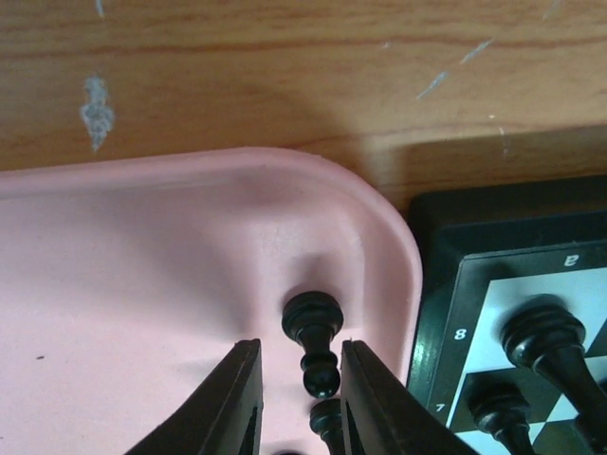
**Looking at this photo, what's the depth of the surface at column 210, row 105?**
It's about 2.7 inches away.

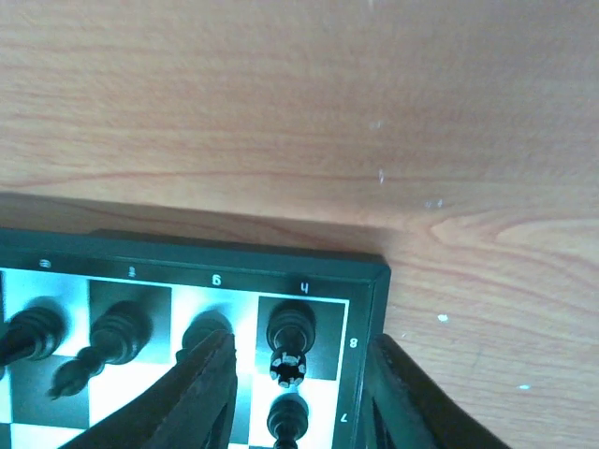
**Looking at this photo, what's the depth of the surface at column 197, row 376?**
It's about 2.6 inches away.

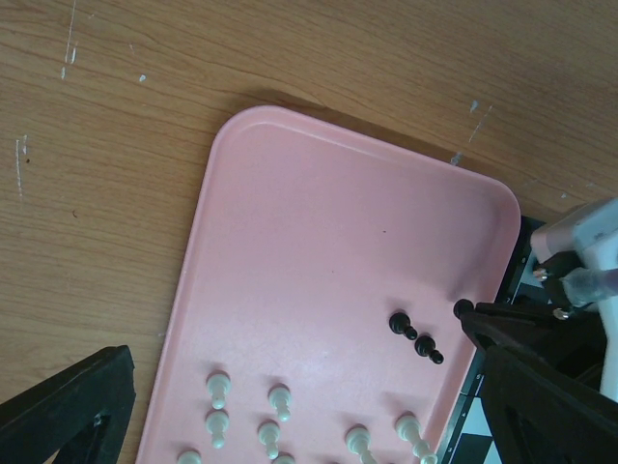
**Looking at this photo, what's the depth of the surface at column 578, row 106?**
It's about 10.9 inches away.

